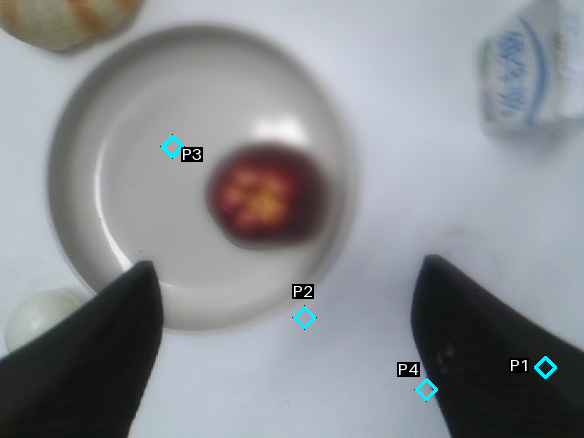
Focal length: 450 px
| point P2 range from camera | 0.309 m |
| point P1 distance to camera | 0.072 m |
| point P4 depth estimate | 0.300 m |
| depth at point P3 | 0.308 m |
